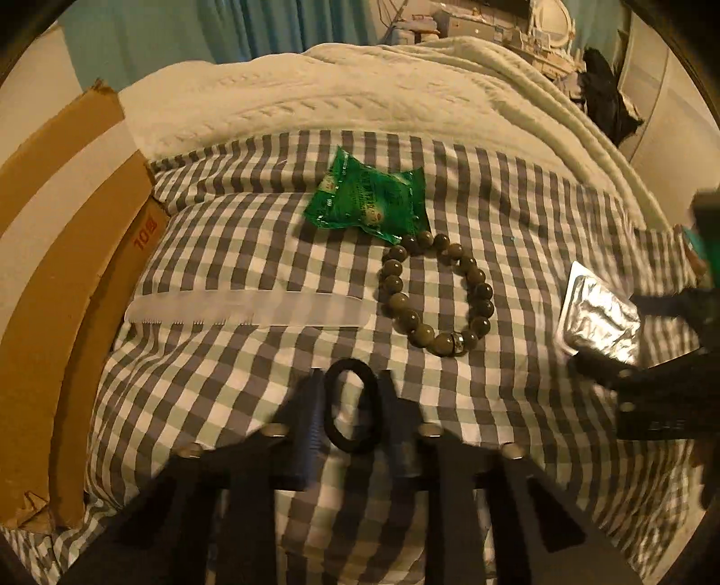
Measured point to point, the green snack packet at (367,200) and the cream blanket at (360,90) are 149 mm apart.
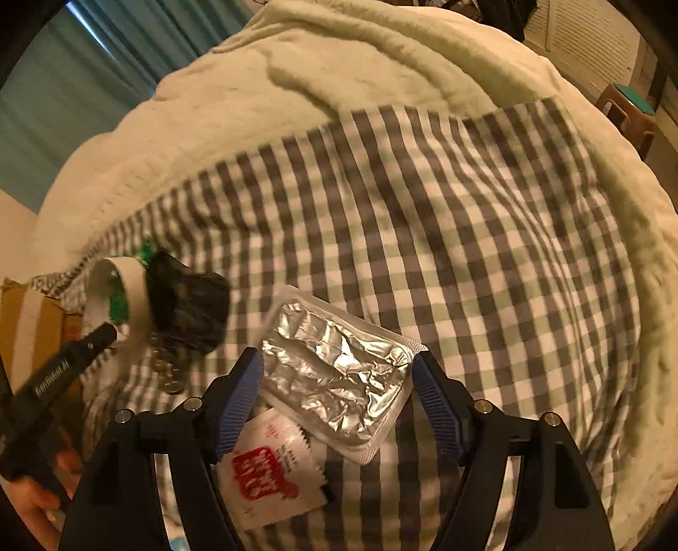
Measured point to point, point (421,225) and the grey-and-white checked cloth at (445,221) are 14 mm apart.
